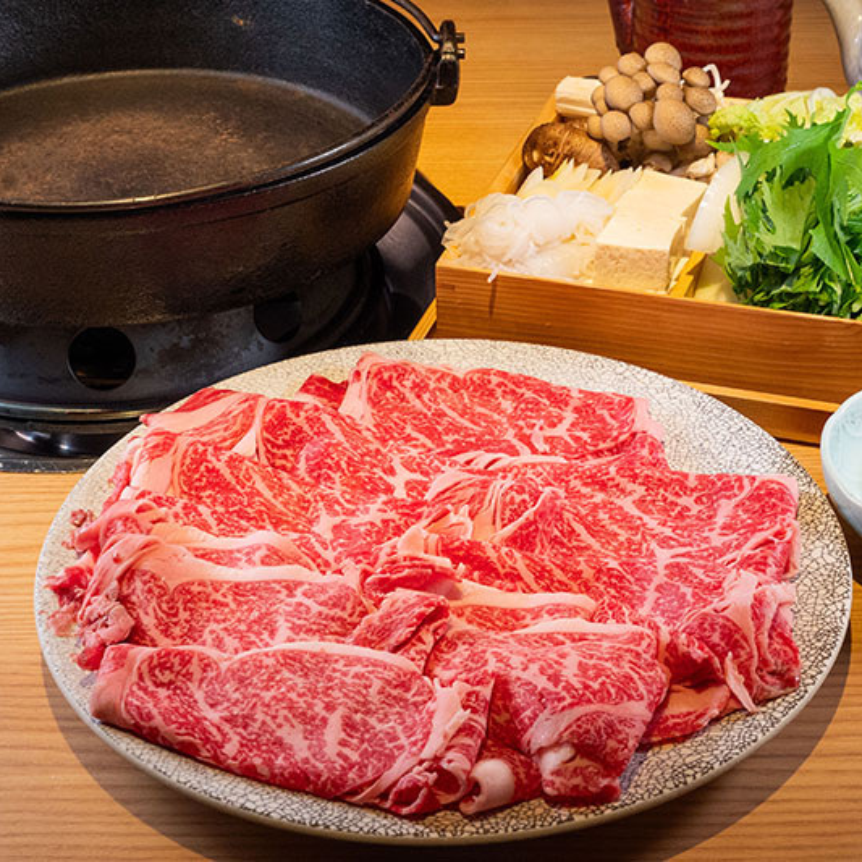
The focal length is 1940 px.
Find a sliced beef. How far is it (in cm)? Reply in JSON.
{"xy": [301, 717], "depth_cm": 69.2}
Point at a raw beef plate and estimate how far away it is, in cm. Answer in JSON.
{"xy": [424, 587], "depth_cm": 73.2}
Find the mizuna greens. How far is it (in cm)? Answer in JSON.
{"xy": [830, 225], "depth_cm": 86.3}
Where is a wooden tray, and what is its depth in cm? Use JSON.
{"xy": [717, 333], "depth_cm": 87.3}
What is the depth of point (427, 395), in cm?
84.9
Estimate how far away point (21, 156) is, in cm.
101.1
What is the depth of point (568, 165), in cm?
98.1
